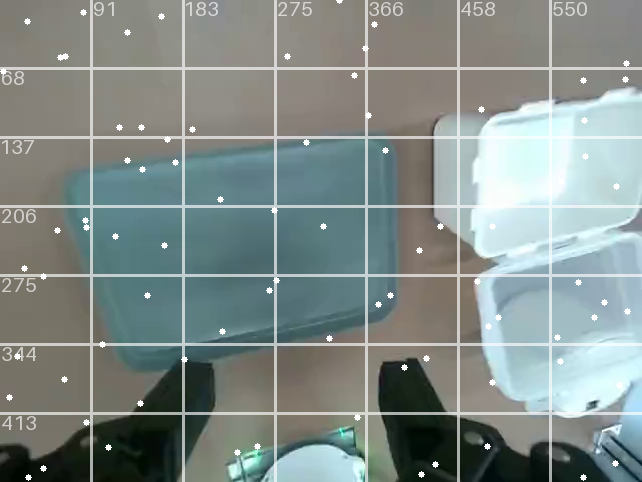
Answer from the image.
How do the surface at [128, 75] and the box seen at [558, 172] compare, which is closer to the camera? The surface at [128, 75]
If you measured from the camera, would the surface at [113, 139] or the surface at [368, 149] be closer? The surface at [113, 139]
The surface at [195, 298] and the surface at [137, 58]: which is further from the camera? The surface at [195, 298]
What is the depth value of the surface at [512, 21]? Roughly 17.2 inches
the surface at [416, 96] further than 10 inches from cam Yep
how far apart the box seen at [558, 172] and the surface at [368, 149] Roughly 10.9 inches
